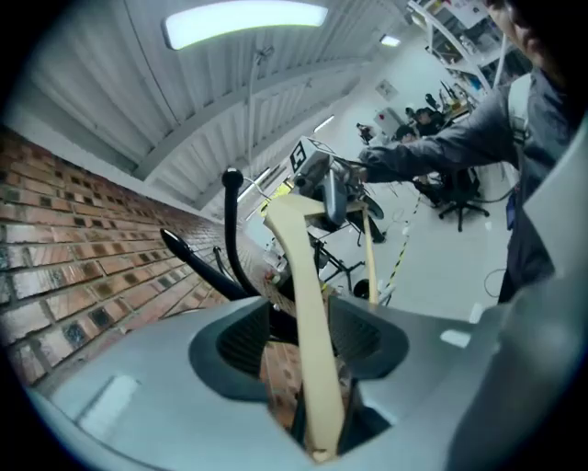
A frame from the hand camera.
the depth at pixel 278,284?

1573 millimeters

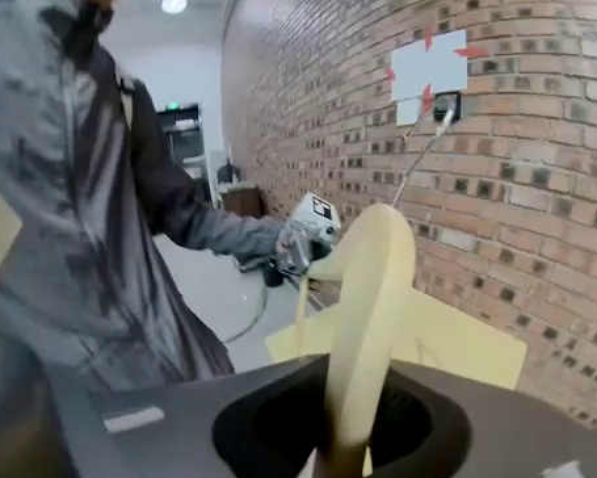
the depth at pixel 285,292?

2115 millimeters

